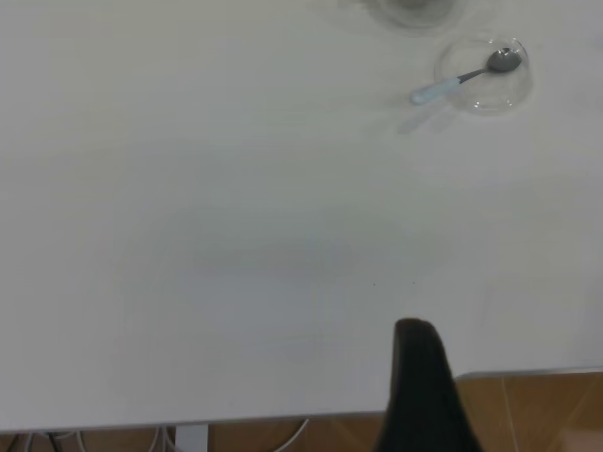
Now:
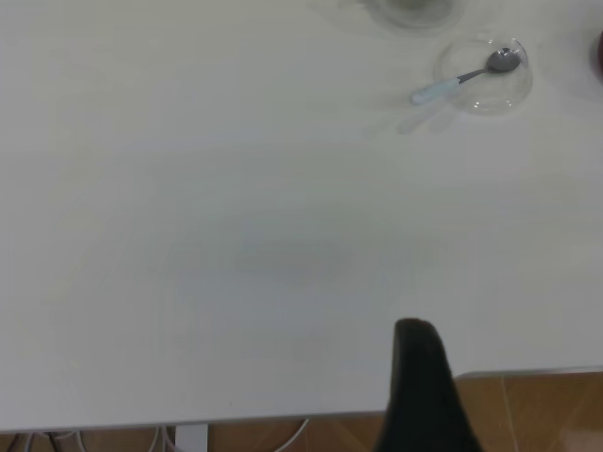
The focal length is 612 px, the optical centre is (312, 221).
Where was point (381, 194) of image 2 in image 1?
[381, 194]
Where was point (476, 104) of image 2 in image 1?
[476, 104]
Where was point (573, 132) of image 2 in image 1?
[574, 132]
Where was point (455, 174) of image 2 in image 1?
[455, 174]
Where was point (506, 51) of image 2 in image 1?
[506, 51]
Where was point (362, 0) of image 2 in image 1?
[362, 0]
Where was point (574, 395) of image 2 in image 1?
[574, 395]
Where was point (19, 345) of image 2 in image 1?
[18, 345]
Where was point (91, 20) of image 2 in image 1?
[91, 20]
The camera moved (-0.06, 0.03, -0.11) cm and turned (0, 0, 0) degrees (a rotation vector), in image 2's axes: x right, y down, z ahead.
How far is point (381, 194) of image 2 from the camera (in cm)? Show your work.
In image 1: (381, 194)
Lens distortion: small
Corrected for the turn = (381, 194) rotated by (0, 0, 0) degrees = (381, 194)
Disparity in x = 381 - 381 = 0 px, too small to triangulate
Depth by eye ~ 52.3 cm
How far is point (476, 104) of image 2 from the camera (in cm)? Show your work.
In image 1: (476, 104)
Lens distortion: small
Corrected for the turn = (476, 104) rotated by (0, 0, 0) degrees = (476, 104)
Disparity in x = 476 - 476 = 0 px, too small to triangulate
Depth by eye ~ 56.2 cm
